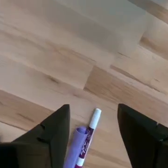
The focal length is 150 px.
fingertip distance (the purple marker near (87, 140)):
13 centimeters
